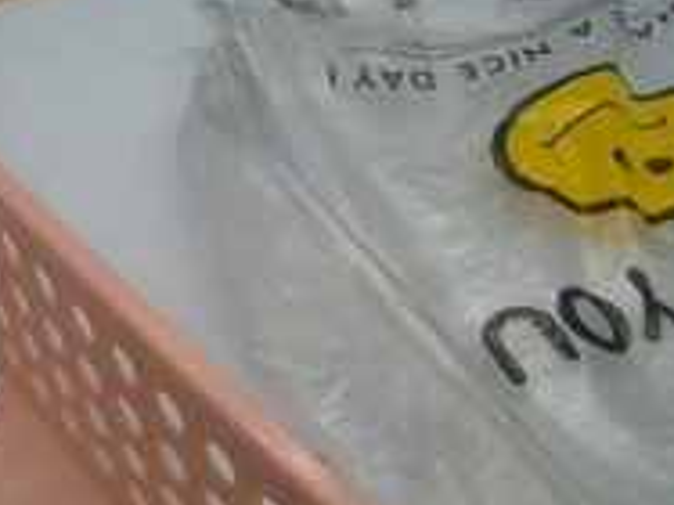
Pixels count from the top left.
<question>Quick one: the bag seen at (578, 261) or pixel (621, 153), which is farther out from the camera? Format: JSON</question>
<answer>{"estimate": "pixel (621, 153)"}</answer>
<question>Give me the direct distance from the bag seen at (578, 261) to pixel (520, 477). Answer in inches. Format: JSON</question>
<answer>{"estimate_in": 3.9}</answer>
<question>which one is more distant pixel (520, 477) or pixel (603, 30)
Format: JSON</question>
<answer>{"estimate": "pixel (603, 30)"}</answer>
